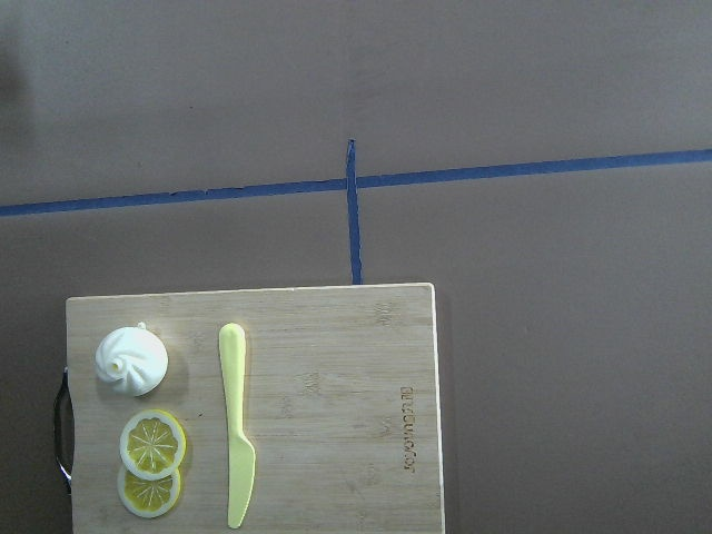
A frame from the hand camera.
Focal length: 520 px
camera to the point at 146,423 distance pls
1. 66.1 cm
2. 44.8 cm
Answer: 2. 44.8 cm
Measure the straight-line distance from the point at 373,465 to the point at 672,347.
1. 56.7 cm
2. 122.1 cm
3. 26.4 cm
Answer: 3. 26.4 cm
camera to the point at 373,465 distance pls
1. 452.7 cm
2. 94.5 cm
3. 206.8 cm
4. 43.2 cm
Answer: 4. 43.2 cm
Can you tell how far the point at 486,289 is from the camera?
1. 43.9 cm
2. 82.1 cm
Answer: 1. 43.9 cm
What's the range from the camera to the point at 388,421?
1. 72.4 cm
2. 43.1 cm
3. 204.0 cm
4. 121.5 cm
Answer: 2. 43.1 cm
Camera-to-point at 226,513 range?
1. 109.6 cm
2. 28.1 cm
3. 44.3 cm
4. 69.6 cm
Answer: 3. 44.3 cm
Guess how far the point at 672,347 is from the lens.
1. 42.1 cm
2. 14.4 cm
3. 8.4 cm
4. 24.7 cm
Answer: 1. 42.1 cm
